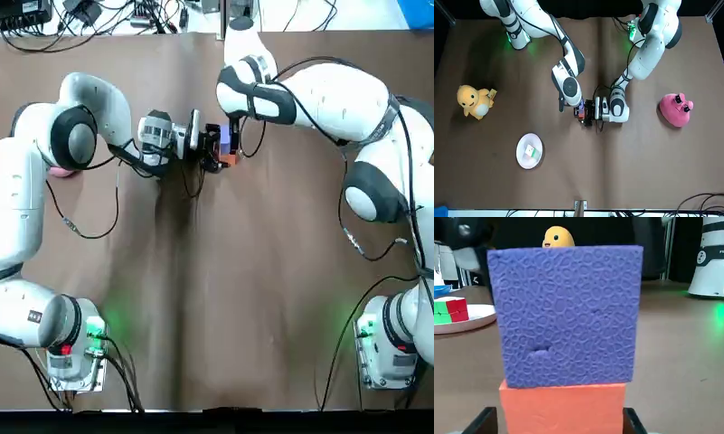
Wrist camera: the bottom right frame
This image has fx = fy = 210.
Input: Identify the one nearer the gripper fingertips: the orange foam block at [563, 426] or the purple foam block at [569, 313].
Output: the orange foam block
